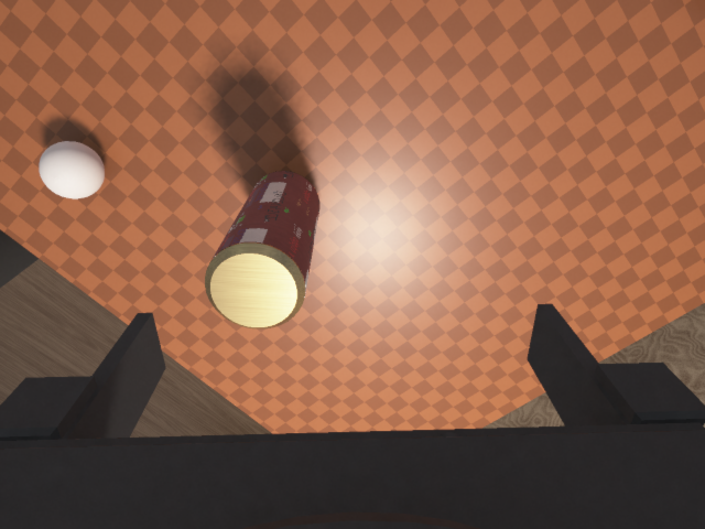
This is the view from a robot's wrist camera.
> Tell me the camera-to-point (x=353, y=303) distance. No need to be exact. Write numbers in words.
four hundred two millimetres
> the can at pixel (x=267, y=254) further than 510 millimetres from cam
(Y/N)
N
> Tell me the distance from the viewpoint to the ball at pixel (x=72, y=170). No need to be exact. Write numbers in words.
three hundred nine millimetres
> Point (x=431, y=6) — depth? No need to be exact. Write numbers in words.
two hundred ninety-six millimetres
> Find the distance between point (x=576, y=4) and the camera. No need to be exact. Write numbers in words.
two hundred ninety-six millimetres
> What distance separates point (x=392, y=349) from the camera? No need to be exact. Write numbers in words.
four hundred twenty-six millimetres
